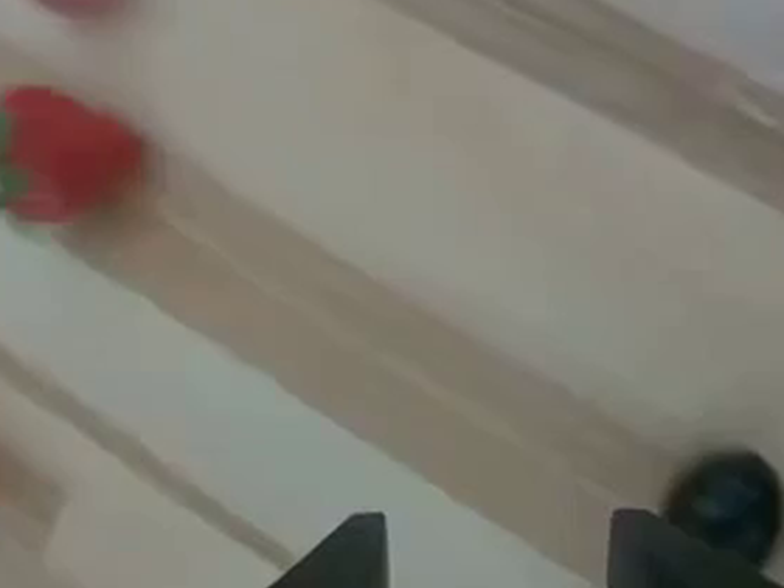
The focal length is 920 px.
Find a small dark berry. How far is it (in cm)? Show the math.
Position in the image: (729, 496)
Edge pixels: (680, 473), (783, 525)
Apparent span = √((783 - 680)² + (525 - 473)²) = 115 px
True span ≈ 2.1 cm
Distance = focal length · true span / apparent span = 920 · 2.1 / 115 = 16.8 cm
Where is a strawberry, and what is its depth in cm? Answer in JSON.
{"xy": [51, 153], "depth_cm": 20.7}
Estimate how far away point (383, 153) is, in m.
0.205
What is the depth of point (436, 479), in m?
0.216
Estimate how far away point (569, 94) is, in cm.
18.9
